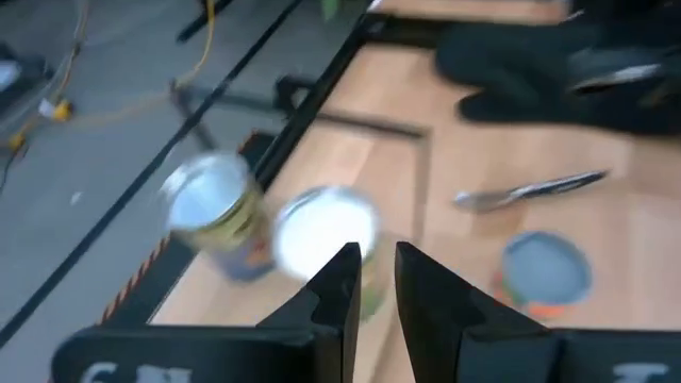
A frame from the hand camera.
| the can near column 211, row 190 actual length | 10.8 centimetres. |
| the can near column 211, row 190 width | 6.9 centimetres. |
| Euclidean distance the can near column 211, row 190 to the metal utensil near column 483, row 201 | 27.3 centimetres. |
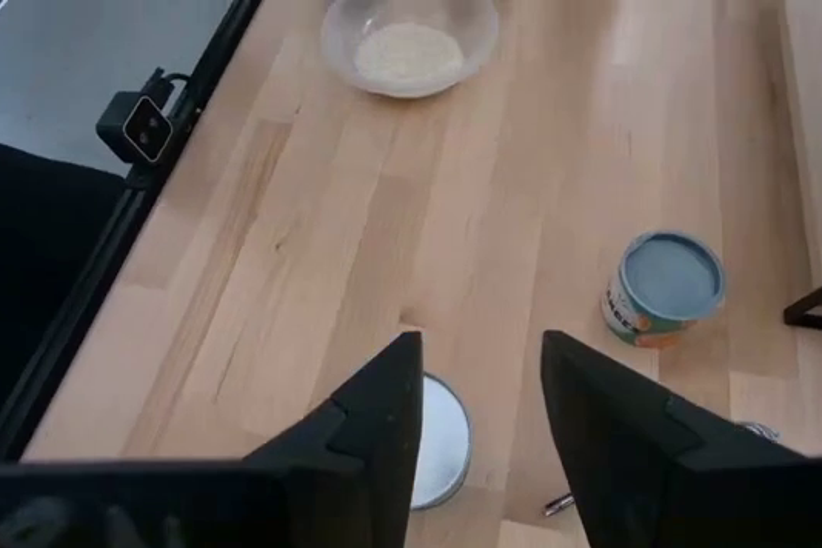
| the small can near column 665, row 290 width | 5.9 centimetres. |
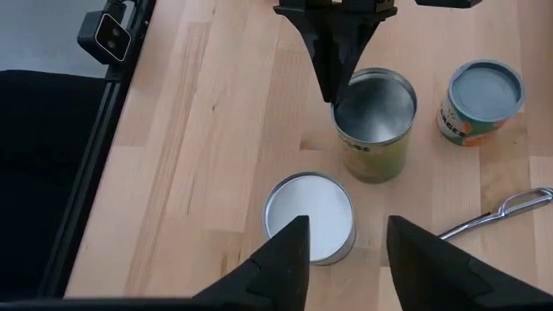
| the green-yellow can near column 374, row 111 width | 6.1 centimetres. |
